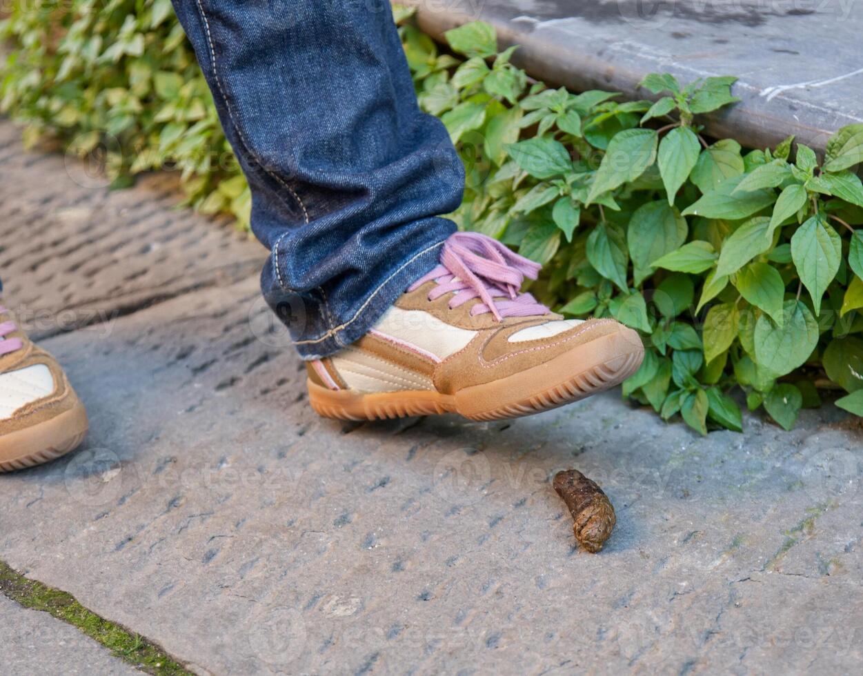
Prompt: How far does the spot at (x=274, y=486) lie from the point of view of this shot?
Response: Approximately 1.182 meters

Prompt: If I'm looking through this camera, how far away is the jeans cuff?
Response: Approximately 1.202 meters

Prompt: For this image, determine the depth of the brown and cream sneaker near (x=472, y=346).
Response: Approximately 1.168 meters

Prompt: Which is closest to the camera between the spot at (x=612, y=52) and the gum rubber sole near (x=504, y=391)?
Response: The gum rubber sole near (x=504, y=391)

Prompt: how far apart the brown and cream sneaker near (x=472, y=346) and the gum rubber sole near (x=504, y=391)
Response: Approximately 0.050 meters

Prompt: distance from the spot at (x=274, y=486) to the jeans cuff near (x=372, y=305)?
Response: Approximately 0.164 meters

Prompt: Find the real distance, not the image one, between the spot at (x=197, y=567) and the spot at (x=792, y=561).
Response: Approximately 0.430 meters

